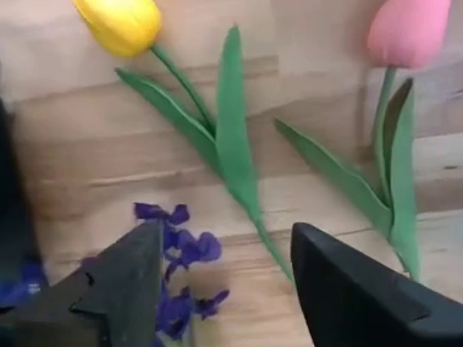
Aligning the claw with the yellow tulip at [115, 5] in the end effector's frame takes 49 mm left and 66 mm up.
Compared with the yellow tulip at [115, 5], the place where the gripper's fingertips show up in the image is lower.
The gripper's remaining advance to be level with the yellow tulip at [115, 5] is 102 mm.
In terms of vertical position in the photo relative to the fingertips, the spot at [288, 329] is further down.
